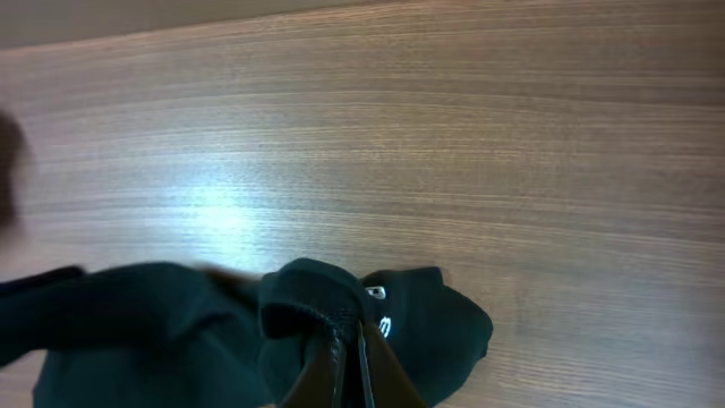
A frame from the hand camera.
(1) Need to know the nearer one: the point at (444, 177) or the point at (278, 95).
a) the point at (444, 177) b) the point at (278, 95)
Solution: a) the point at (444, 177)
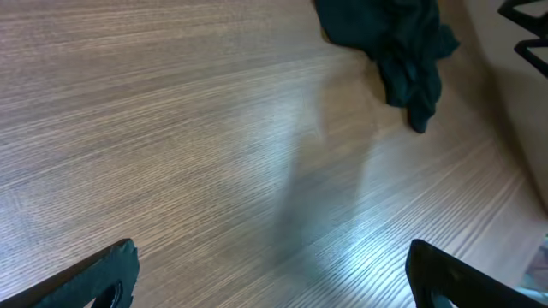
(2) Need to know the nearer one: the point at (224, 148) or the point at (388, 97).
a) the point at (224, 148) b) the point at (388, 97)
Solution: a) the point at (224, 148)
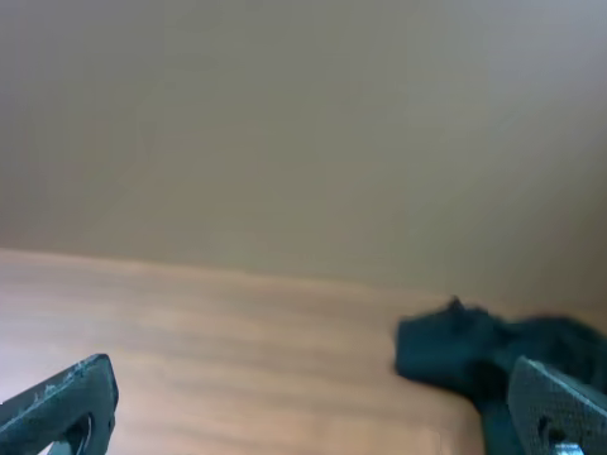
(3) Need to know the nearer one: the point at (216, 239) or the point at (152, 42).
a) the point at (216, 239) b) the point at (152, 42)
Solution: b) the point at (152, 42)
